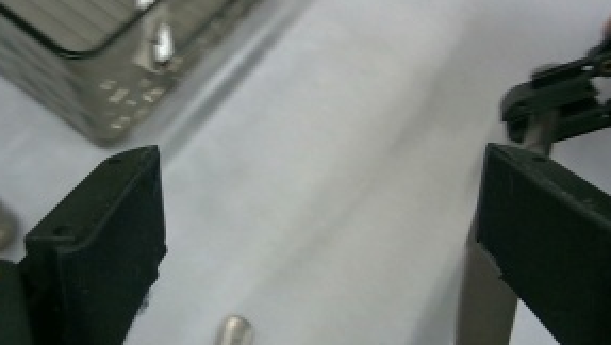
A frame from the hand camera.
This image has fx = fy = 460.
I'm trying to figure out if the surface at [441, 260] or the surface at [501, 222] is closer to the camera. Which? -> the surface at [501, 222]
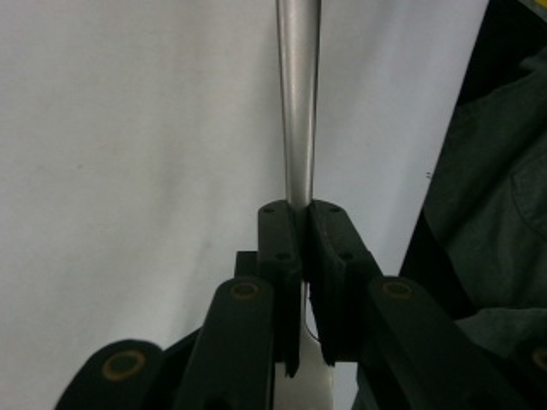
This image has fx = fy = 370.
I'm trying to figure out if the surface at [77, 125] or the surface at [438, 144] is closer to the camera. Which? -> the surface at [77, 125]
